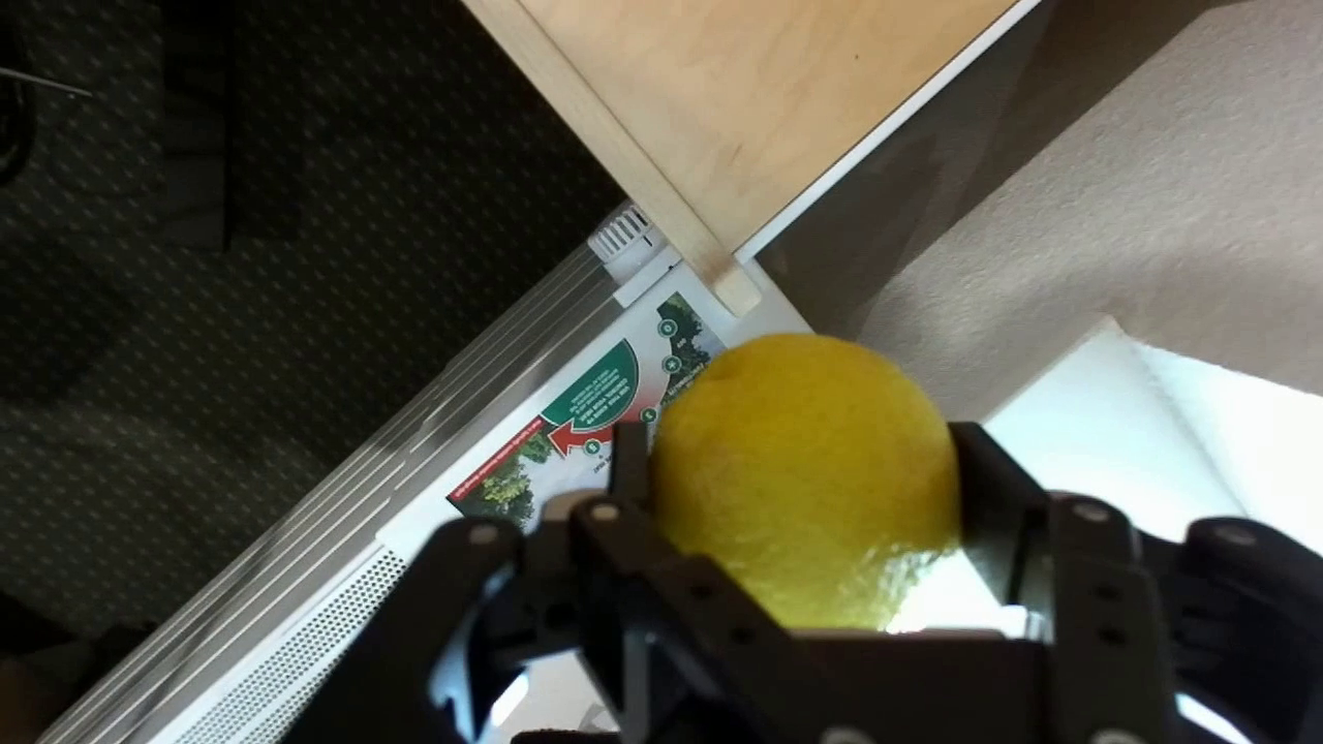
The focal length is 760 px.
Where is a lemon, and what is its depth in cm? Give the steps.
Position in the image: (805, 466)
Endpoints: (698, 377), (918, 576)
Size in the image = sqrt((918 - 698)^2 + (576 - 377)^2) = 297 px
Real size ≈ 5.8 cm
Distance = focal length * real size / size in the image = 760 * 5.8 / 297 = 14.8 cm
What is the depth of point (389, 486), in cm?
60.2
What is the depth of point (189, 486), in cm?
107.9
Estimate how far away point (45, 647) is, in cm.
110.7
